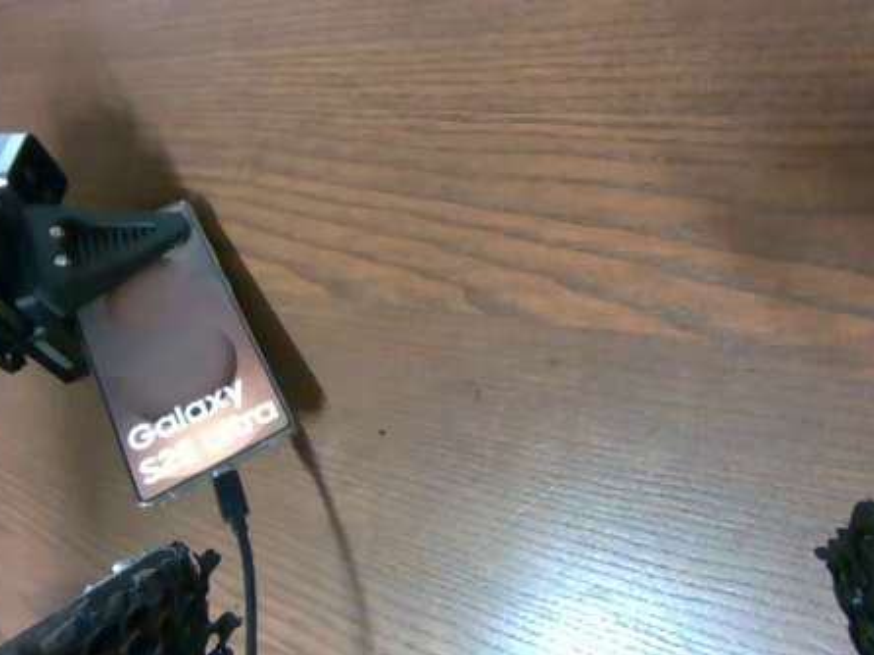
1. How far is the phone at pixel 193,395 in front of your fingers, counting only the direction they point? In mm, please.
About 202 mm.
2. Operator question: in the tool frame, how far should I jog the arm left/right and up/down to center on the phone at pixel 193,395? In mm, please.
151 mm left, then 78 mm down.
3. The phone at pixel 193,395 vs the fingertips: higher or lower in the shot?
Higher.
